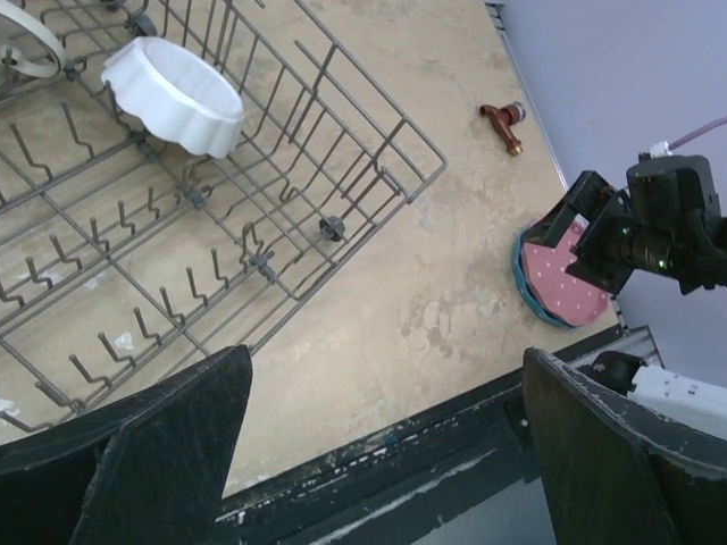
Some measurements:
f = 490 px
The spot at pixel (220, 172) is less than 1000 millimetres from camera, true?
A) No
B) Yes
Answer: B
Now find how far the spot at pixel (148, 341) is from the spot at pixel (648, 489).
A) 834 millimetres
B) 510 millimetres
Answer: B
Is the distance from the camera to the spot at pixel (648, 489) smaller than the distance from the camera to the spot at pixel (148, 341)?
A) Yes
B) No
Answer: A
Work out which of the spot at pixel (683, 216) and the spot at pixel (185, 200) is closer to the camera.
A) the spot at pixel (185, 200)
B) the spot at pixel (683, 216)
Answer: B
